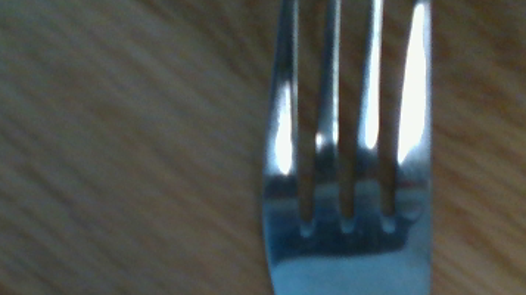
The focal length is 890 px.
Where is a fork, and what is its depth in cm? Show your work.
Position in the image: (348, 272)
Endpoints: (274, 290), (429, 289)
Span in the image = √((429 − 274)² + (290 − 289)²) = 155 px
Actual span ≈ 2.5 cm
Distance = focal length × actual span / span in the image = 890 × 2.5 / 155 = 14.4 cm
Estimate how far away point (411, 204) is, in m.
0.148
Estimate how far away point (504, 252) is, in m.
0.147
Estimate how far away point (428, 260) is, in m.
0.147
